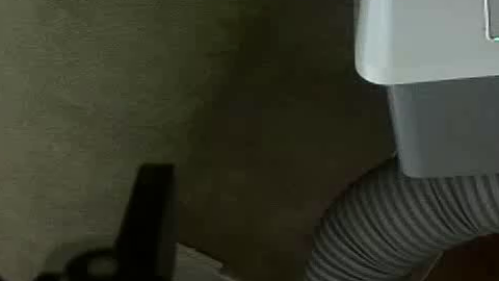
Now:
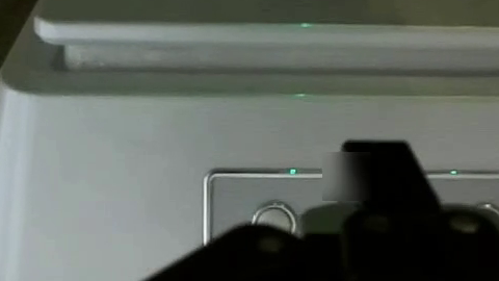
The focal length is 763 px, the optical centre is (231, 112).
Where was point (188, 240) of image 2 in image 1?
[478, 7]
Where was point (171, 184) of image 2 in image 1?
out of view
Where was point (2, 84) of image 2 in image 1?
out of view
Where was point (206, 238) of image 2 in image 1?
[486, 5]
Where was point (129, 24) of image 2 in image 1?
out of view
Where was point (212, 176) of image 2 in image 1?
out of view
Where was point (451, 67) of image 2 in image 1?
out of view
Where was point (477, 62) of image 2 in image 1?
out of view
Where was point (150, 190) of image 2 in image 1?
out of view
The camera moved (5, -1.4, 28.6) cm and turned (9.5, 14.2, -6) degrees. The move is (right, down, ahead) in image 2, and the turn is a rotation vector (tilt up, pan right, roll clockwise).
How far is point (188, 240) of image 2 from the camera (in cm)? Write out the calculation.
Match in image 1: (478, 7)
Lens distortion: small
With the camera's turn undone = (478, 7) rotated by (-9.5, -14.2, 6) degrees = (282, 152)
Disparity in x = 282 - 188 = 94 px
Pixels from centre = 282 - 231 = 51 px
Depth = (focal length * move right - pixels from centre * move ahead) / disparity = (763 * 5 - 51 * 28.6) / 94 = (3815 - 1458.6) / 94 = 2356.4 / 94 = 25.1 cm
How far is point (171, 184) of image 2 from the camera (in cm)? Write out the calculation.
Match in image 1: out of view, so can't triangulate
Depth by eye ~ 25.6 cm
